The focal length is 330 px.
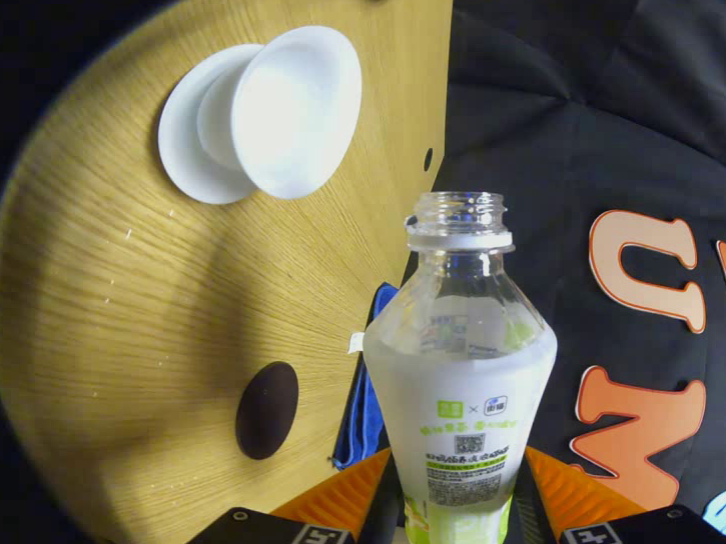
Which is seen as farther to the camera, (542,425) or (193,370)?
(542,425)

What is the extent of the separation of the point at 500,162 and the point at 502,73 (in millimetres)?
300

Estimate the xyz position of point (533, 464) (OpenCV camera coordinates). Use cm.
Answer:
(6.3, 8.8, 9.4)

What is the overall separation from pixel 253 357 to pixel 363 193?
253 mm

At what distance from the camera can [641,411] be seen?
36.1cm

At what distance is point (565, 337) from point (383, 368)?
54.3 centimetres

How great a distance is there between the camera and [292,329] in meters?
0.31

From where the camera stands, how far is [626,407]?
0.38 meters

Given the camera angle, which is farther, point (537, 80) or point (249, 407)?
point (537, 80)

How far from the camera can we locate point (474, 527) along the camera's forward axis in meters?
0.09

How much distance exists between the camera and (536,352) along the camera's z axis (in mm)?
72

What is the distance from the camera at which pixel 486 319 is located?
0.257 ft

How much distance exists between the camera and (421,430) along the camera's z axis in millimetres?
80

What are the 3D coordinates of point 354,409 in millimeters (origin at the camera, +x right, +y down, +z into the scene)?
(-23, 234, 454)

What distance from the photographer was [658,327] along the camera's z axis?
0.42 metres

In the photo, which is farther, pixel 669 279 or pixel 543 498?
pixel 669 279

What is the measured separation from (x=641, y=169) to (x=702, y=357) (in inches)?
22.16
